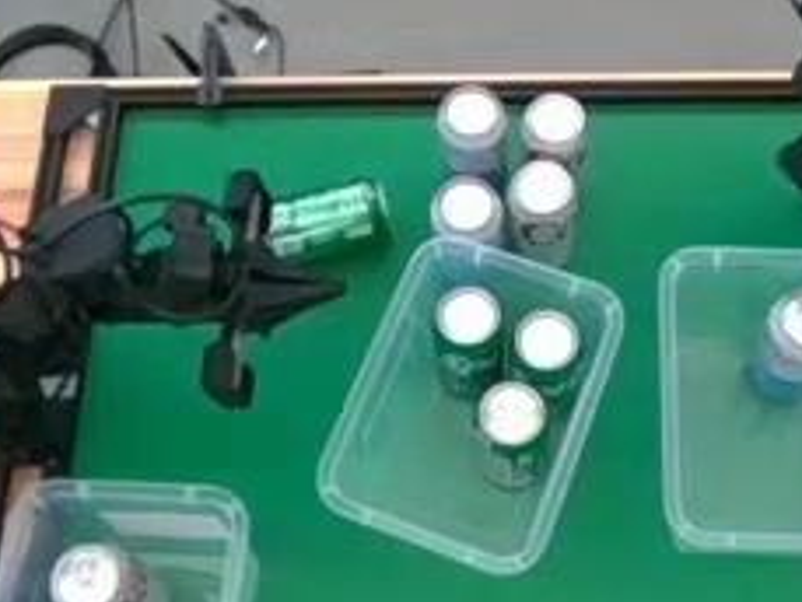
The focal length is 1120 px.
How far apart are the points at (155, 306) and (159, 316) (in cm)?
1.4
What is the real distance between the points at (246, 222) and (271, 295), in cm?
7.6
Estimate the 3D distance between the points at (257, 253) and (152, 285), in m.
0.085
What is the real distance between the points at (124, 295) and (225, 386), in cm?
11.9
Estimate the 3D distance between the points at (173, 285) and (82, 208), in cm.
8.6
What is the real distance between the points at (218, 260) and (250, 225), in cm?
5.0
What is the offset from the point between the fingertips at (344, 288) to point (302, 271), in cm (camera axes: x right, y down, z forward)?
-3.3, -1.4, -0.3
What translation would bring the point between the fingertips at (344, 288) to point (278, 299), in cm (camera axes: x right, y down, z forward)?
-5.0, 0.8, -1.5
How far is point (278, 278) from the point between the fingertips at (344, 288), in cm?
5.4
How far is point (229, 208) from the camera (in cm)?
89.0
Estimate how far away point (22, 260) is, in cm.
80.7
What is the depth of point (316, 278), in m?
0.883
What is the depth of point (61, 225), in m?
0.813
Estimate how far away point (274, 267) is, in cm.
88.2
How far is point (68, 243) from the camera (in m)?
0.807
